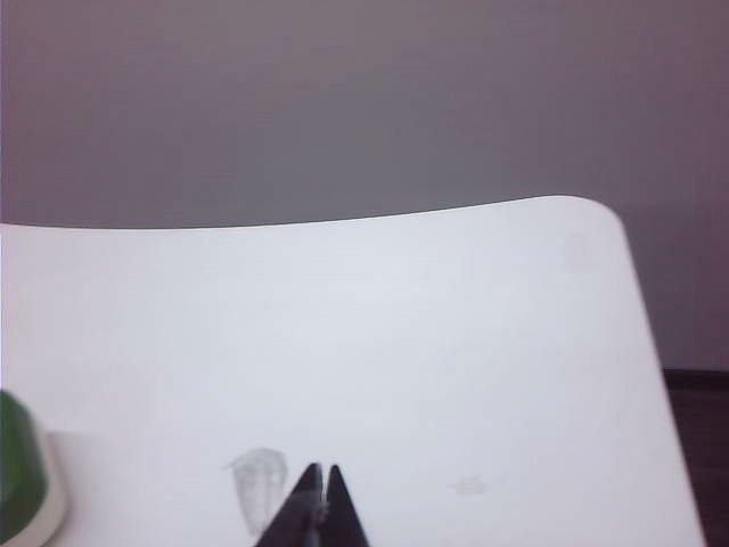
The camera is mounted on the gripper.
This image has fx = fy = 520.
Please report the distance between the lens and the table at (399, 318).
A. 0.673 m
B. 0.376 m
B

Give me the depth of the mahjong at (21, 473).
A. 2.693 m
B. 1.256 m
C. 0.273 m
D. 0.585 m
C

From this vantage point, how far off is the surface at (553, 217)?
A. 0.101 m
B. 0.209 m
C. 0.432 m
C

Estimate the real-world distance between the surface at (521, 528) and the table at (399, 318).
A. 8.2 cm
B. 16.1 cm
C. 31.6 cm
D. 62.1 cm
B

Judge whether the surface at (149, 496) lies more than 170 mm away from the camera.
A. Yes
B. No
A

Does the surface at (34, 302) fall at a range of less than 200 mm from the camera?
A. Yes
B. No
B

